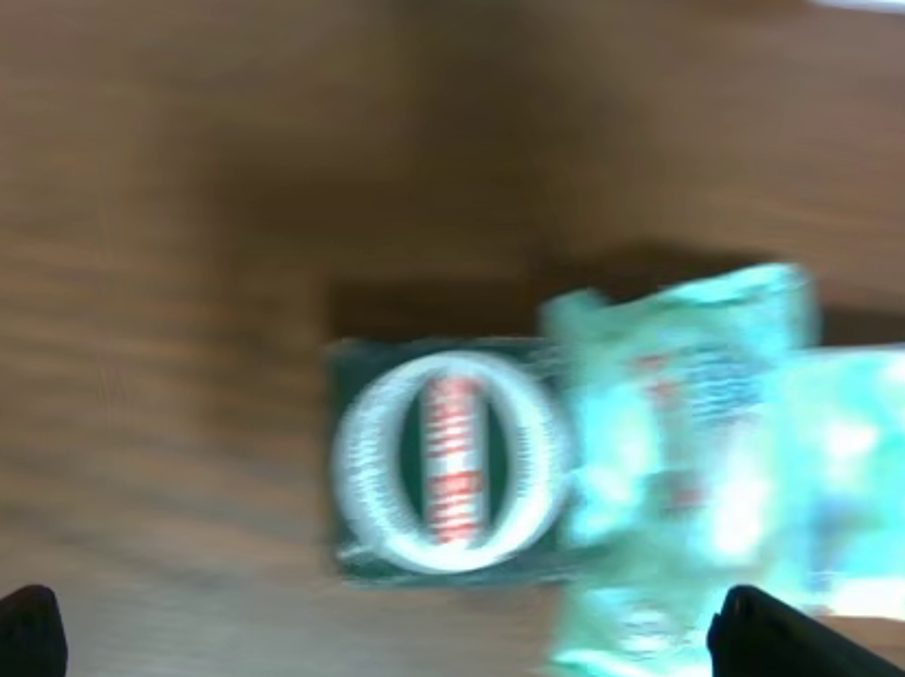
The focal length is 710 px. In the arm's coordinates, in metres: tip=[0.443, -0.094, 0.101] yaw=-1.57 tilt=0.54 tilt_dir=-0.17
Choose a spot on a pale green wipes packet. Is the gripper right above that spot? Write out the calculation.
Pale green wipes packet: at (686, 520)
Going straight down, the gripper lands at: (343, 537)
Error right in the image ≈ 0.085 m
Error up in the image ≈ 0.006 m
Image right, in the arm's axes = (cos(yaw), sin(yaw)) = (cos(-1.57), sin(-1.57)) = (0.001, -1.000)
Image up, in the arm's axes = (-sin(yaw), cos(yaw)) = (1.000, 0.001)
Move = error right * image right + error up * image up = 0.085 * (0.001, -1.000) + 0.006 * (1.000, 0.001) = (0.006, -0.085) m
Target = tip + move = (0.443, -0.094) + (0.006, -0.085) = (0.449, -0.179) m
Distance to move = sqrt(0.006^2 + (-0.085)^2) = 0.085 m
Lined up (within 0.02 m)? 0.085 >= 0.02, so no
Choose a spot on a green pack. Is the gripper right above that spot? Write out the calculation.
Green pack: at (452, 441)
Going straight down, the gripper lands at: (343, 537)
Error right in the image ≈ 0.027 m
Error up in the image ≈ 0.024 m
Image right, in the arm's axes = (cos(yaw), sin(yaw)) = (cos(-1.57), sin(-1.57)) = (0.001, -1.000)
Image up, in the arm's axes = (-sin(yaw), cos(yaw)) = (1.000, 0.001)
Move = error right * image right + error up * image up = 0.027 * (0.001, -1.000) + 0.024 * (1.000, 0.001) = (0.024, -0.027) m
Target = tip + move = (0.443, -0.094) + (0.024, -0.027) = (0.467, -0.121) m
Distance to move = sqrt(0.024^2 + (-0.027)^2) = 0.036 m
Lined up (within 0.02 m)? 0.036 >= 0.02, so no
